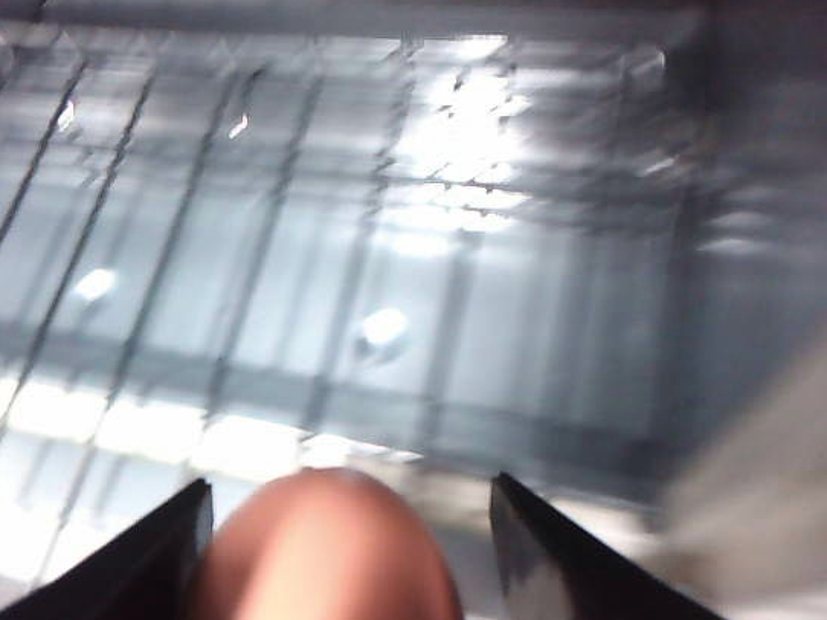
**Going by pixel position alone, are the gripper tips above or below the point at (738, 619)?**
above

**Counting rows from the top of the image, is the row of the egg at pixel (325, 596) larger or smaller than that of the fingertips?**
larger

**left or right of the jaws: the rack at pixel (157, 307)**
left

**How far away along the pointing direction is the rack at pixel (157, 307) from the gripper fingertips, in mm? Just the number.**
125

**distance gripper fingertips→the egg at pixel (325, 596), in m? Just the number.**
0.034

